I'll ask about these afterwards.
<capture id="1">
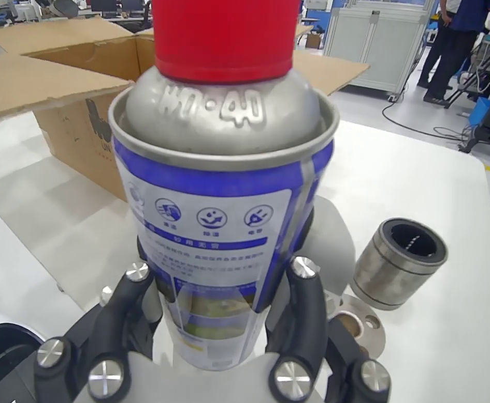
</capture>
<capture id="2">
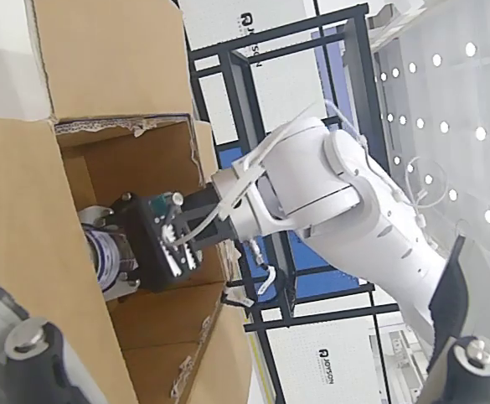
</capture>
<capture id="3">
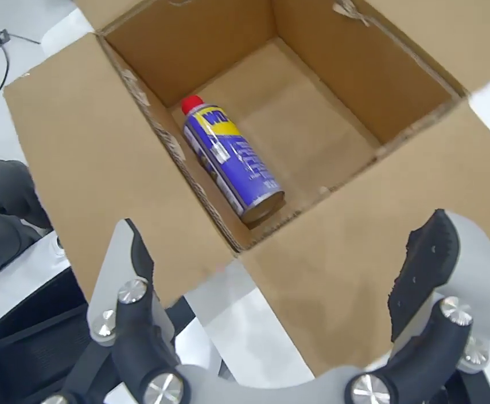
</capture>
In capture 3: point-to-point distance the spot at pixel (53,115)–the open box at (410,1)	364 millimeters
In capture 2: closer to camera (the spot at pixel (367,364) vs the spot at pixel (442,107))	the spot at pixel (367,364)
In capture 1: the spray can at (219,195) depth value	58 millimeters
